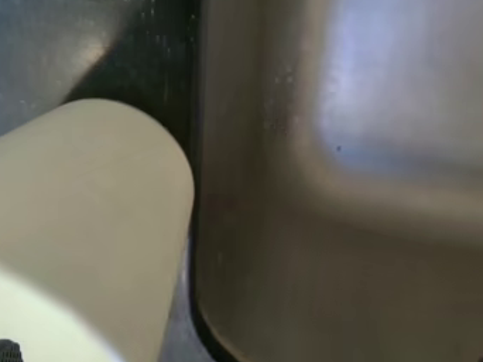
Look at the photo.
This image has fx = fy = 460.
The along-axis distance from the fingertips to the white cup works out to 1.4cm.
In the left-right direction, the white cup is displaced from the claw by 3.6cm left.
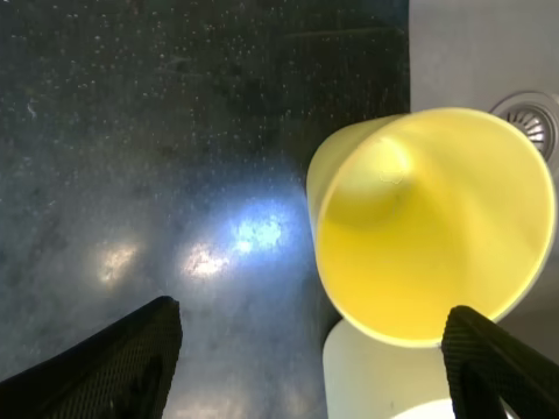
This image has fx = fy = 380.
The along-axis distance from the fingertips to the yellow cup works out to 10.5cm.
In the left-right direction, the yellow cup is displaced from the claw by 4.3cm right.
